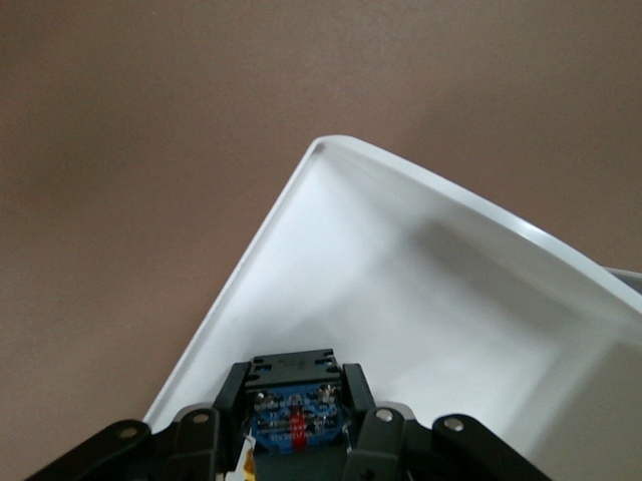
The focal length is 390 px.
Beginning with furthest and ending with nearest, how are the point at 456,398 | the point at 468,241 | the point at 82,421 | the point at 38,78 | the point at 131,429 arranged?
1. the point at 82,421
2. the point at 38,78
3. the point at 456,398
4. the point at 468,241
5. the point at 131,429

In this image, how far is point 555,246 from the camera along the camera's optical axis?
111 mm

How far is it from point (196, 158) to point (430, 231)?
7.99 inches

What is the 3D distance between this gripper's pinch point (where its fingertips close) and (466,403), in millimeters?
74

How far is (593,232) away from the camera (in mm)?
338

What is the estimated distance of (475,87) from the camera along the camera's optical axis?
0.308 m

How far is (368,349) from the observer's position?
0.516 feet

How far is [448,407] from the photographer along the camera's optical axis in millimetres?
166

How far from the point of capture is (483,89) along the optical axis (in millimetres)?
309

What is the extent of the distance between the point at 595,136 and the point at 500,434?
282 millimetres

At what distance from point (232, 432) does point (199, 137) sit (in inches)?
8.71

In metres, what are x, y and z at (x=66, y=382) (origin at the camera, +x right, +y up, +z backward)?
(-0.196, -0.107, -0.294)

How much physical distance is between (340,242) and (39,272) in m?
0.253

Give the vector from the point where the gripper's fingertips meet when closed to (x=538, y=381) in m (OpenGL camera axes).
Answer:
(0.104, -0.001, -0.003)

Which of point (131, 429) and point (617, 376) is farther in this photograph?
point (617, 376)

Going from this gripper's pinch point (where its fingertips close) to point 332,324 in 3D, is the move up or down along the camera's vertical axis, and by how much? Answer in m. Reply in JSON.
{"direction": "up", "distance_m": 0.027}

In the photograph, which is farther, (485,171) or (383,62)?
(485,171)

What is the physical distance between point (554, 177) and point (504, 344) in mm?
223

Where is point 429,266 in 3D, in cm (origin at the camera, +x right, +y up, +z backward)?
(4.2, -0.9, -15.4)

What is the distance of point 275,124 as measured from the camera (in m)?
0.292

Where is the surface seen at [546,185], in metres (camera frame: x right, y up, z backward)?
(0.189, 0.048, -0.327)

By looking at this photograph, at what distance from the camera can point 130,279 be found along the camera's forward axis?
29.1 centimetres

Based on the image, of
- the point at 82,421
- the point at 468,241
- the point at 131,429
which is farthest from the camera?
the point at 82,421

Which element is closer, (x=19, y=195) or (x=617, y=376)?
(x=617, y=376)

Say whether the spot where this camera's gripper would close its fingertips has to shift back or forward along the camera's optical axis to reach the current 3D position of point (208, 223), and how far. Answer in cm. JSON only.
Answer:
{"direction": "forward", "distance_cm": 13.0}

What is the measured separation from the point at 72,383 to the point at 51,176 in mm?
156

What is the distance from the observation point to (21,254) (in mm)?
279
